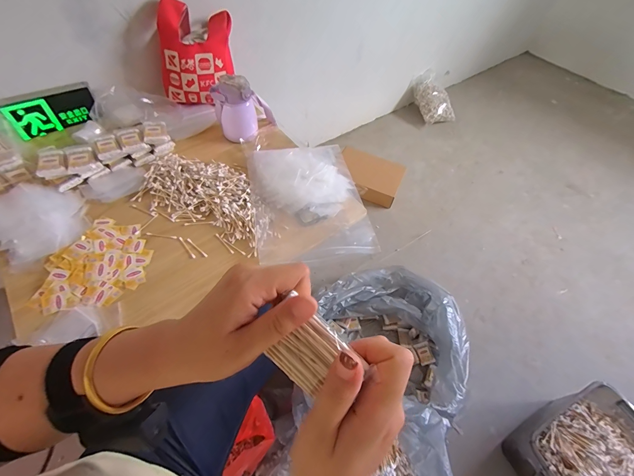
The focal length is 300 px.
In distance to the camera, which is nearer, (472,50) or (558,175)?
(558,175)

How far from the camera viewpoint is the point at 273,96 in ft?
4.46

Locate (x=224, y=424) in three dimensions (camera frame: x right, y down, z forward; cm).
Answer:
(-15.6, 31.2, 50.0)

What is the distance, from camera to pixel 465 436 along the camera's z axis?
0.98m

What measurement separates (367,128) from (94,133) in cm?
145.9

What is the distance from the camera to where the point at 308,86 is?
1.43 metres

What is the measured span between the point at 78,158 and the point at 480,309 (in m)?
1.44

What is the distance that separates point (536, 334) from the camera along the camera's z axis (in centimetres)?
123.0

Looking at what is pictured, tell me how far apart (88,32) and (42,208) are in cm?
53.6

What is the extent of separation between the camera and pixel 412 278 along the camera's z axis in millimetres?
1190

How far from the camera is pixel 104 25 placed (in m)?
0.85

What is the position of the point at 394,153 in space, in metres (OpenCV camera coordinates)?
(0.464, -0.504, 1.779)

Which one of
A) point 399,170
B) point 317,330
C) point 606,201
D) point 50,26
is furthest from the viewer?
point 606,201

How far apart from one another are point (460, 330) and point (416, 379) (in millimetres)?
237

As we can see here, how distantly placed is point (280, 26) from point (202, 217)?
3.074ft

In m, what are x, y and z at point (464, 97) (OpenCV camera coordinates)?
(1.080, -1.029, 2.185)

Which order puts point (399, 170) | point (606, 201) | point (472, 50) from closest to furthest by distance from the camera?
point (399, 170) < point (606, 201) < point (472, 50)

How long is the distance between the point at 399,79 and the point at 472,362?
1.57m

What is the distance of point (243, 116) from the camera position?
0.86 meters

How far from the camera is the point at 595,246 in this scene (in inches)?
57.70

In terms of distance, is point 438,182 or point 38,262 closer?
point 38,262

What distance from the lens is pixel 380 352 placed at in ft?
0.64

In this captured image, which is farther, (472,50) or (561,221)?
(472,50)
